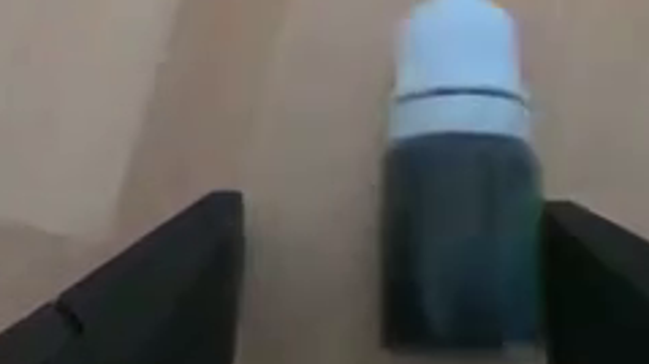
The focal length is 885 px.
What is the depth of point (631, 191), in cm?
11.6
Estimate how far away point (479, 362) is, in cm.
10.8
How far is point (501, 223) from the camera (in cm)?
9.6
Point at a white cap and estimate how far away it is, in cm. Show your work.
Location: (459, 58)
Edge pixels: (400, 46), (517, 46)
Size in pixels = 517 - 400 = 117 px
Physical size ~ 1.4 cm
Distance from the camera = focal length * physical size / size in pixels = 885 * 1.4 / 117 = 10.6 cm
